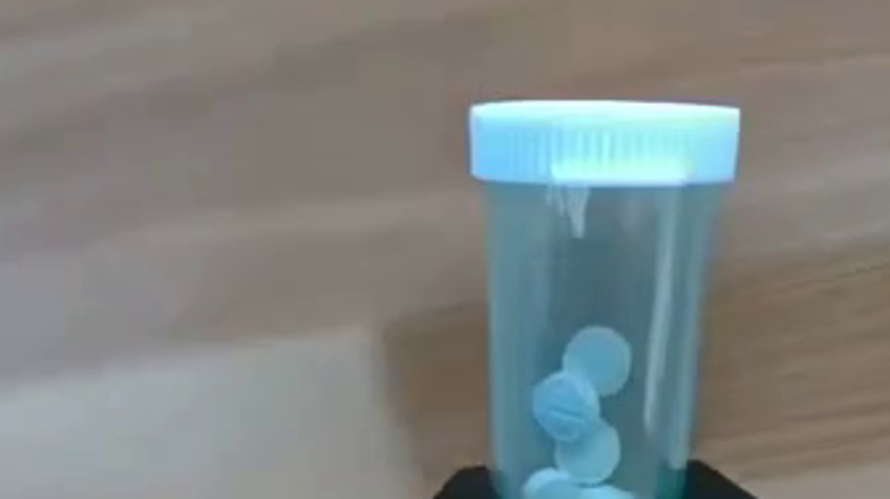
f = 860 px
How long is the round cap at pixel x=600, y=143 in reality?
I'd guess 0.027 meters.

